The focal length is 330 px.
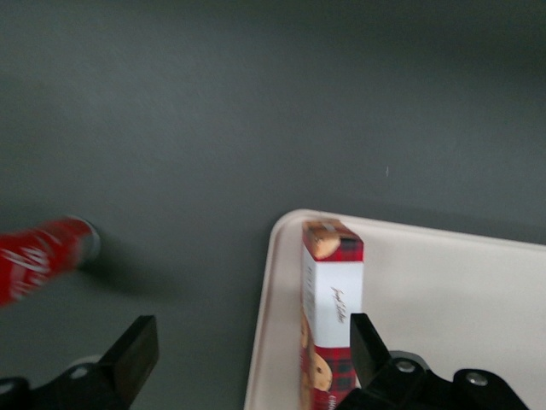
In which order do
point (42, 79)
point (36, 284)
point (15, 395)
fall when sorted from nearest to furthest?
point (15, 395) < point (36, 284) < point (42, 79)

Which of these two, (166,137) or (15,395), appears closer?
(15,395)

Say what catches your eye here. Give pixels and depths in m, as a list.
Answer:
- box [333, 289]: 0.253 m
- red bottle [38, 256]: 0.256 m

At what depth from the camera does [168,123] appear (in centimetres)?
34.5

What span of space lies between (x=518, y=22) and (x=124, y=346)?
451mm

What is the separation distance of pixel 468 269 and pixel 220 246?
0.920ft

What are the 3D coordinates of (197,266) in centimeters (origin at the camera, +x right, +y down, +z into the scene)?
(-8.6, 6.4, 36.7)

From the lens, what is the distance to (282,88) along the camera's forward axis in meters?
0.344

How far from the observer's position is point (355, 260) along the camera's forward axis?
0.252 meters

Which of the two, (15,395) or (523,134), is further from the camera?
(523,134)

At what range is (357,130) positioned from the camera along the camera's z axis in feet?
1.157

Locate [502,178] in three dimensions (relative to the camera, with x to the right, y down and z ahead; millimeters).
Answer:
(251, -34, 364)

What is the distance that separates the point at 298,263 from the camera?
1.178 feet

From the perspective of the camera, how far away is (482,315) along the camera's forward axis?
37.9 centimetres

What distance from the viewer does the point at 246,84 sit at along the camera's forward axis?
342 millimetres

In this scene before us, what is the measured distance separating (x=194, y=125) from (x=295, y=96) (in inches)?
4.35

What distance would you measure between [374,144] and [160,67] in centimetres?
23.7

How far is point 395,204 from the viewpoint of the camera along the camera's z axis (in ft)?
1.193
